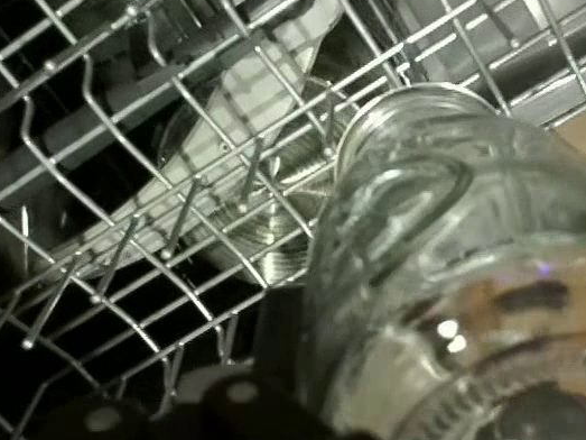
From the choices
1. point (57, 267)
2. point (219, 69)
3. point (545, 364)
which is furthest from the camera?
point (57, 267)

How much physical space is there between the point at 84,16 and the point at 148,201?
4.25 inches

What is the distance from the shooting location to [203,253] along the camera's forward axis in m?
0.50

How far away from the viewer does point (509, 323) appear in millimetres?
120

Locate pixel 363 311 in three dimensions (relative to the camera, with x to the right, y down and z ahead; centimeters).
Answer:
(1.2, 1.5, 13.2)

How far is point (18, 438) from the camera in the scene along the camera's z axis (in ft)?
1.59

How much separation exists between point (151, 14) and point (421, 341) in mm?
338

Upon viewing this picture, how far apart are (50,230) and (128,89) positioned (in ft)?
0.33

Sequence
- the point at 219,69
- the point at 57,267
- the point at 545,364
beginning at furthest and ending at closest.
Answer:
the point at 57,267 → the point at 219,69 → the point at 545,364

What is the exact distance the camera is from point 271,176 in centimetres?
47.3

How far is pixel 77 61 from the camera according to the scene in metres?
0.44

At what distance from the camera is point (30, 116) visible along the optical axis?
0.44m

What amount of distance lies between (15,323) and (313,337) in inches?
15.14

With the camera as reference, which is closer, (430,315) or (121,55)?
(430,315)

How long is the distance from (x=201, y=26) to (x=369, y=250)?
0.30 meters

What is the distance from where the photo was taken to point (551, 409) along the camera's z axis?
0.390ft

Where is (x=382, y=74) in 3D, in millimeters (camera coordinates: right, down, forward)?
(46, -75, 423)

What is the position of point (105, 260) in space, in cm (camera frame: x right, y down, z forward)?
(-10.6, 2.4, 47.8)

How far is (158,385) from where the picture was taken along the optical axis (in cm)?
52.3

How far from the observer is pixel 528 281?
0.398 feet

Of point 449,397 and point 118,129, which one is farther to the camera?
point 118,129

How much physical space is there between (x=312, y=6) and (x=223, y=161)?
0.306ft

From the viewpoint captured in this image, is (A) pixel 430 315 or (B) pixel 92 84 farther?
(B) pixel 92 84
